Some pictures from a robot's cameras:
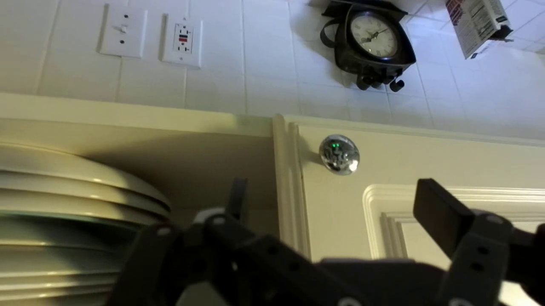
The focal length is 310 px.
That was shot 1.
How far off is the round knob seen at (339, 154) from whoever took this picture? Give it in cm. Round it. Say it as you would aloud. twenty-two centimetres
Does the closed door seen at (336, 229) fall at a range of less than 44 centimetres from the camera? yes
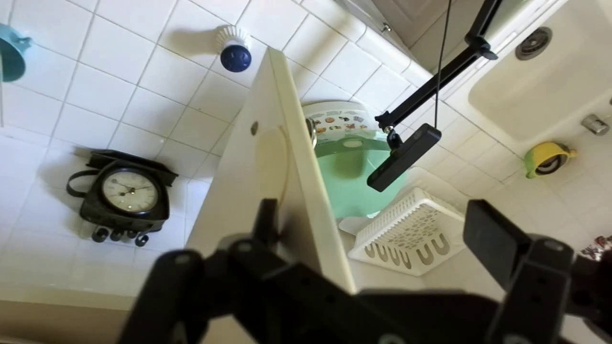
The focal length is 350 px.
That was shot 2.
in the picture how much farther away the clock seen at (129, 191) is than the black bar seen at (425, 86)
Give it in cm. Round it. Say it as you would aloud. fourteen centimetres
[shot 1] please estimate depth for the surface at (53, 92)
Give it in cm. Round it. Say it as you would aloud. forty-nine centimetres
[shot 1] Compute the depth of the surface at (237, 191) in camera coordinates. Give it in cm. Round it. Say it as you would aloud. fourteen centimetres
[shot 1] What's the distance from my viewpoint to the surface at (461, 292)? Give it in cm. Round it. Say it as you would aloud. seven centimetres
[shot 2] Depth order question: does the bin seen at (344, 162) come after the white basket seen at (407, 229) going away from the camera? no
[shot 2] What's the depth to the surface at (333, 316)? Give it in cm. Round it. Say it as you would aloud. eight centimetres
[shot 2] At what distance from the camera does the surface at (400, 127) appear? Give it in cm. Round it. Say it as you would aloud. ninety-eight centimetres
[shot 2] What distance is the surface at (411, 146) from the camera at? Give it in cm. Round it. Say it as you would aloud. sixty-four centimetres
